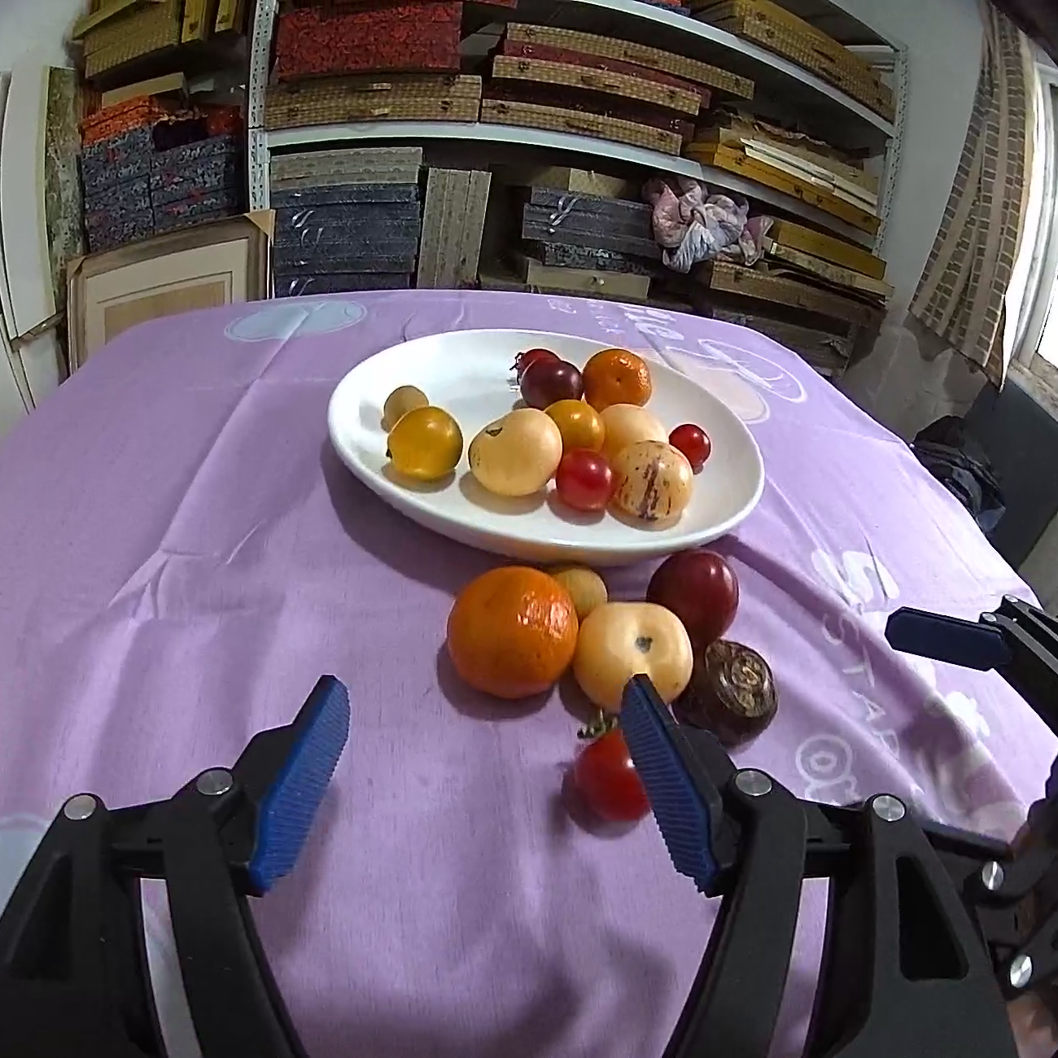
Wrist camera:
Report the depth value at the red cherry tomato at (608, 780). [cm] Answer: Roughly 13.8 centimeters from the viewpoint.
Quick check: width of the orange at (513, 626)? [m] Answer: It's about 0.044 meters across.
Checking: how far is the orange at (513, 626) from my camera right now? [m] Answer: Looks like 0.161 meters.
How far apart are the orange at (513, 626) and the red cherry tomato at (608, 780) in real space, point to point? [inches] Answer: It comes to 2.3 inches.
